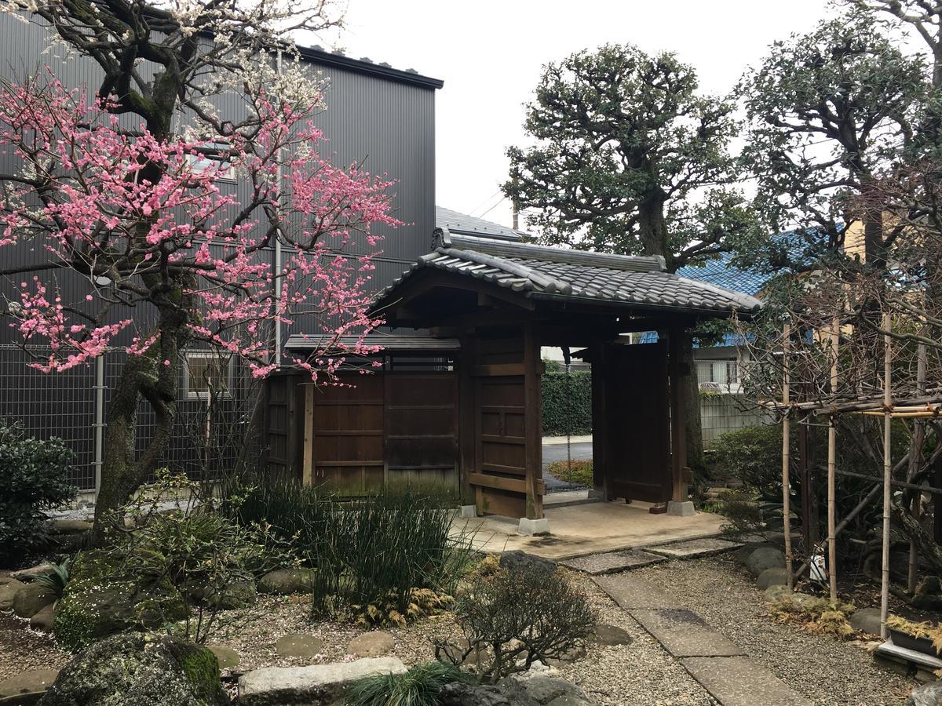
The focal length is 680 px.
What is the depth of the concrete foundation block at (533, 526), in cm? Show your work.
Opposite edges: (517, 527), (549, 527)
True size ≈ 32.4 cm
Apparent size = 549 − 517 = 32 px
Depth = focal length × true size ÷ apparent size = 680 × 32.4 ÷ 32 = 688.5 cm
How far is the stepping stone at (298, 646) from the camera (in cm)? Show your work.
Opposite edges: (275, 644), (320, 647)
True size ≈ 26.1 cm
Apparent size = √((320 − 275)² + (647 − 644)²) = 45 px
Depth = focal length × true size ÷ apparent size = 680 × 26.1 ÷ 45 = 394.4 cm
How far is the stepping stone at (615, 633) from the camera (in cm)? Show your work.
Opposite edges: (594, 634), (632, 639)
True size ≈ 24.3 cm
Apparent size = √((632 − 594)² + (639 − 634)²) = 38 px
Depth = focal length × true size ÷ apparent size = 680 × 24.3 ÷ 38 = 434.8 cm
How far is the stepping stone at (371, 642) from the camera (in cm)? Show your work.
Opposite edges: (347, 647), (394, 641)
True size ≈ 27.4 cm
Apparent size = √((394 − 347)² + (647 − 641)²) = 47 px
Depth = focal length × true size ÷ apparent size = 680 × 27.4 ÷ 47 = 396.4 cm
